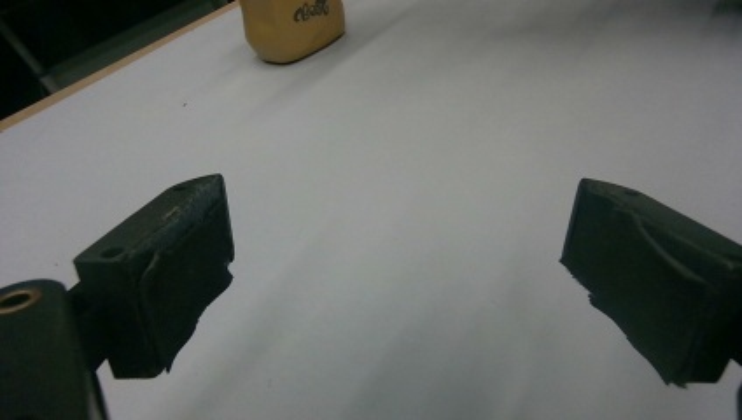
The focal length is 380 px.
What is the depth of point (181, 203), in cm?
8.1
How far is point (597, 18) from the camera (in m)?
0.27
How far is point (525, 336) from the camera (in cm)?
12.5
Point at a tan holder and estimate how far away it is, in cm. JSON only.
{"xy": [291, 28], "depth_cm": 28.5}
